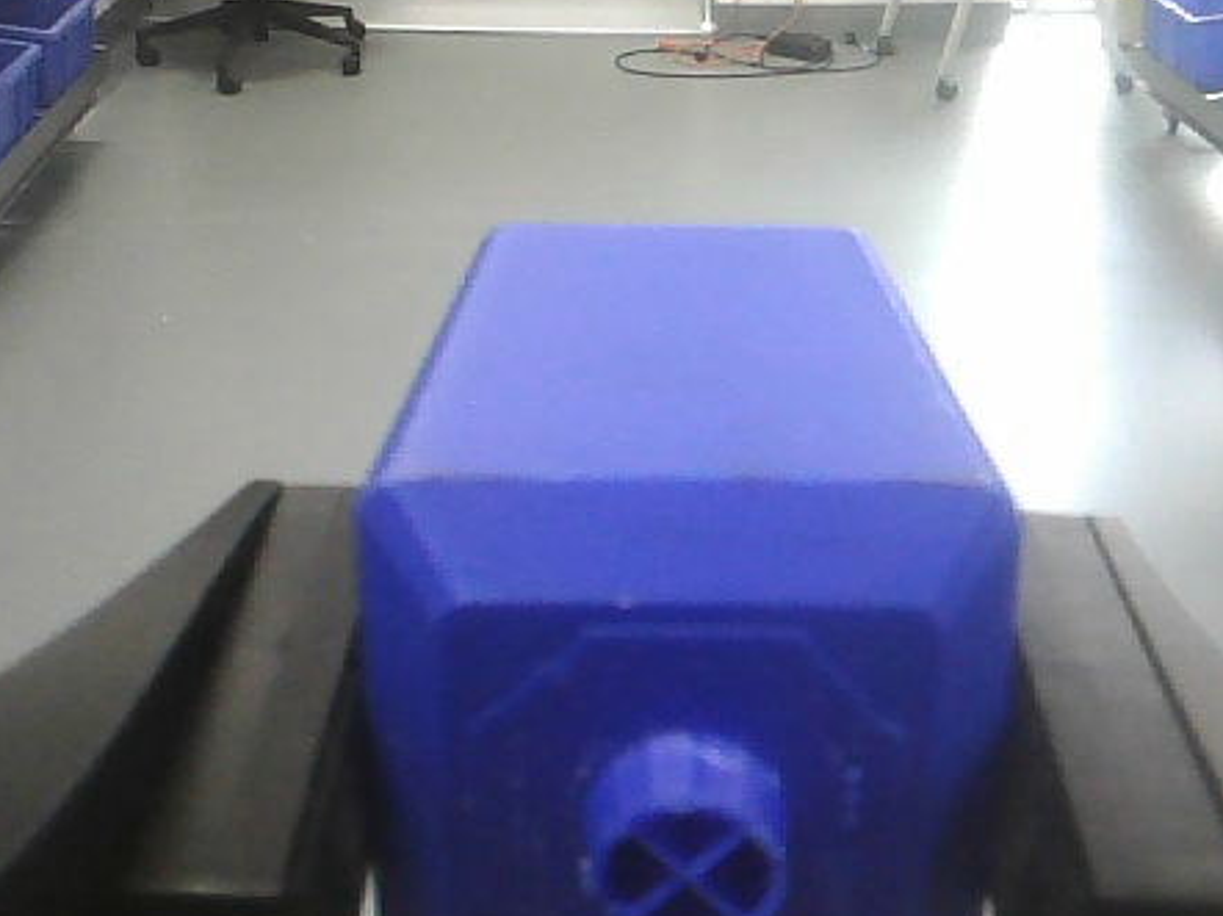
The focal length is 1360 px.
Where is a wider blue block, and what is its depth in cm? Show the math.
Pixel: (690, 529)
Edges: (366, 621), (1014, 621)
Size in the image = 1014 − 366 = 648 px
Actual size ≈ 4.1 cm
Distance = focal length × actual size / size in the image = 1360 × 4.1 / 648 = 8.6 cm
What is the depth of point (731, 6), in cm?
393.5
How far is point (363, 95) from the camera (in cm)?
342.4
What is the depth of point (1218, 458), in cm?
202.0
